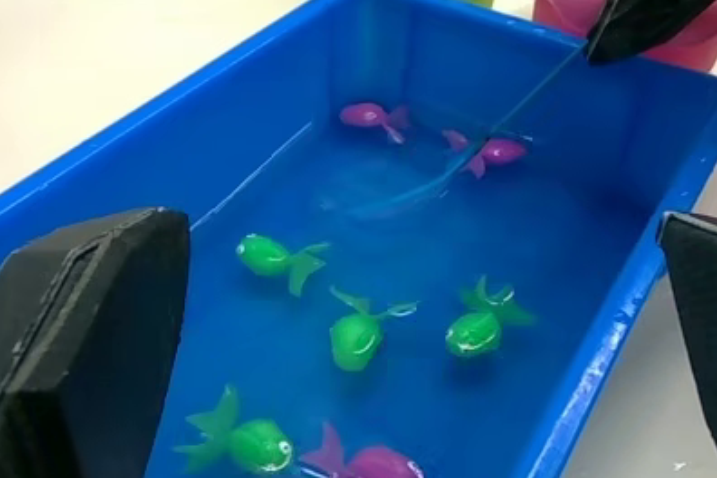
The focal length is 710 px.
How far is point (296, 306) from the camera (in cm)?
27.5
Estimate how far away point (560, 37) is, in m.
0.28
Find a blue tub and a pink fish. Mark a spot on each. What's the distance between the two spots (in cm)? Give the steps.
Blue tub: pixel (449, 55), depth ~ 32.0 cm
Pink fish: pixel (364, 113), depth ~ 35.2 cm
Gap across the image ~ 4.3 cm
Depth gap = 35.2 - 32.0 = 3.2 cm
Straight-line distance = sqrt(gap across the image**2 + depth gap**2) = sqrt(4.3**2 + 3.2**2) = 5.4 cm
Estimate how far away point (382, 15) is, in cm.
32.5
